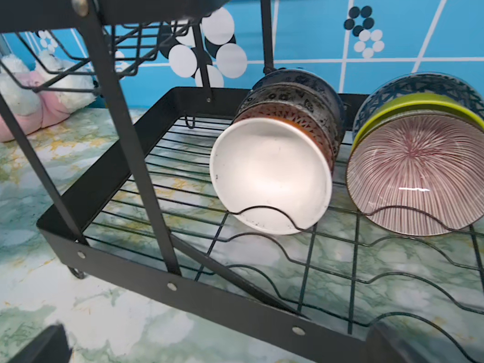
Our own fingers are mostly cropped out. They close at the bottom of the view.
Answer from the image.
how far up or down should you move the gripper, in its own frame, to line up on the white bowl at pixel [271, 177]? 0.07 m down
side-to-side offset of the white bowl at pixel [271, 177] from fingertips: 0.07 m to the right
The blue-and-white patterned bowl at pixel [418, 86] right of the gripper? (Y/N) Y
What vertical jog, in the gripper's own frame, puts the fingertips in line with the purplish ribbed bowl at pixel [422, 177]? 0.05 m down
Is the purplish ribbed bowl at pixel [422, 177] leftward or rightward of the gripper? right
